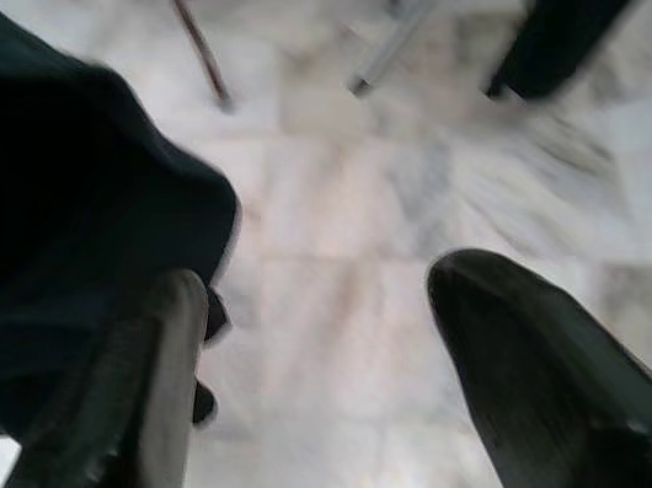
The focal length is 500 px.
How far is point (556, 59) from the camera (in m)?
0.821
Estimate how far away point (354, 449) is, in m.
0.782
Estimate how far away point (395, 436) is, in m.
0.785
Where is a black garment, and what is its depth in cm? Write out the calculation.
Position in the image: (562, 31)
Edges: (526, 21), (581, 64)
Apparent span = sqrt((581 - 526)^2 + (64 - 21)^2) = 70 px
Actual span ≈ 11.6 cm
Distance from the camera = focal length * actual span / apparent span = 500 * 11.6 / 70 = 82.9 cm
